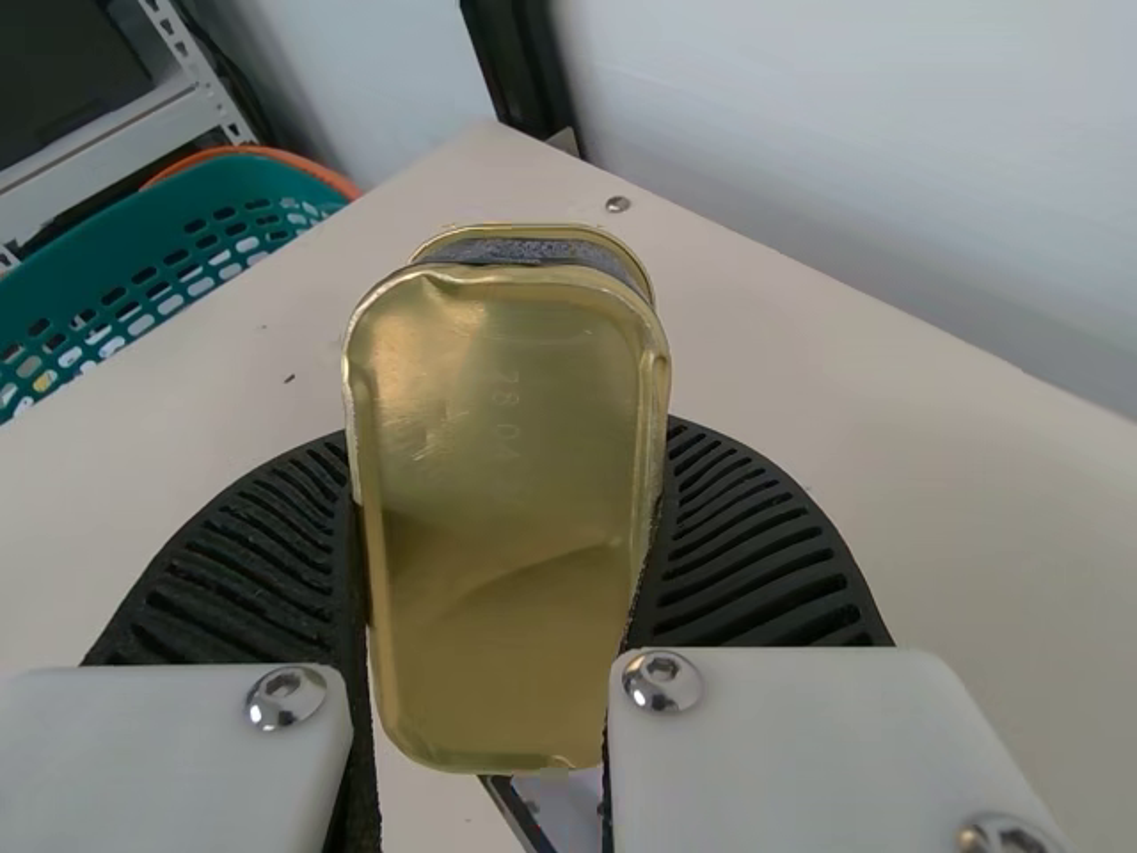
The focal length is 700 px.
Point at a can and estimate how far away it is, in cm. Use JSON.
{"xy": [507, 363], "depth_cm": 9.4}
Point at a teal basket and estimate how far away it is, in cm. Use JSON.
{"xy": [160, 249], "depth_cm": 69.5}
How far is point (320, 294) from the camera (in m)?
0.430
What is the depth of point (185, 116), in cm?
106.4
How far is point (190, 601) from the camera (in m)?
0.079
